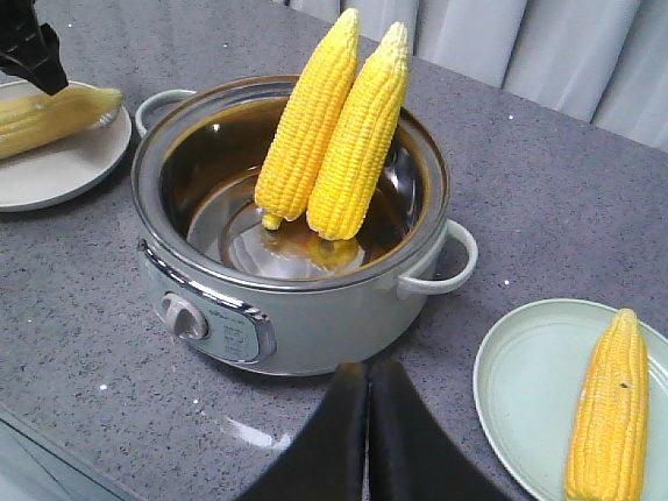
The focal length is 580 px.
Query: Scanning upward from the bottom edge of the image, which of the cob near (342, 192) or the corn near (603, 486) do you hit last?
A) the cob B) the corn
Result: A
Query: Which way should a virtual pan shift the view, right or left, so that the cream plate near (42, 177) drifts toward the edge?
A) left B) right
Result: B
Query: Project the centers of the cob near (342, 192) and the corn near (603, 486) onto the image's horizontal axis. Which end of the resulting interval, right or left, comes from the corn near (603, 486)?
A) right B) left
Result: A
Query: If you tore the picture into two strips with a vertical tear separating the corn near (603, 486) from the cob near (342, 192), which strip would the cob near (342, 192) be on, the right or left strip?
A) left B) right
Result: A
